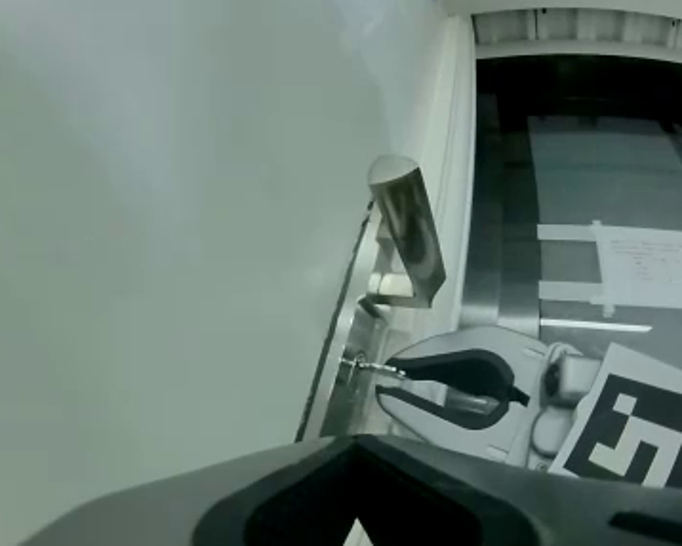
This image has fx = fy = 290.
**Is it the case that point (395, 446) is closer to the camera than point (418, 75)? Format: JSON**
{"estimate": true}

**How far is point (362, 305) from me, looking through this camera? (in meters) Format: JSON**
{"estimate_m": 0.214}

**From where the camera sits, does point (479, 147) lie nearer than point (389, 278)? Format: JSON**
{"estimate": false}

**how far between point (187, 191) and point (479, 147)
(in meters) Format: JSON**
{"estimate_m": 0.899}

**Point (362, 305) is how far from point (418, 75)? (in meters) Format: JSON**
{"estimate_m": 0.371}

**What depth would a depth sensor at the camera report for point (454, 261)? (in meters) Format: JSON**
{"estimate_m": 0.364}

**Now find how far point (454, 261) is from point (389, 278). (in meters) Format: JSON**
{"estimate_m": 0.181}

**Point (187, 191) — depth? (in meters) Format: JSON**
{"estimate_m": 0.105}

